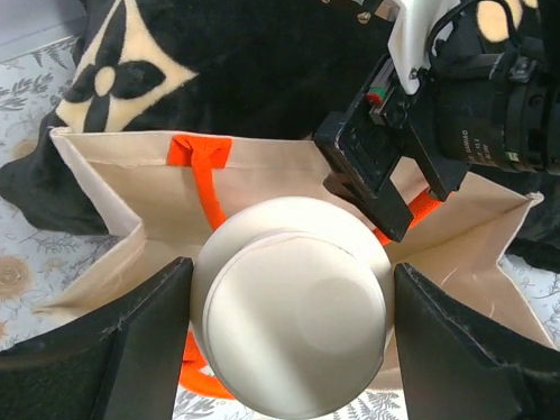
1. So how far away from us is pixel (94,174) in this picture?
10.0 inches
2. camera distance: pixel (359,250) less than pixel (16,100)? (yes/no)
yes
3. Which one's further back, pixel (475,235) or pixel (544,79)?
pixel (475,235)
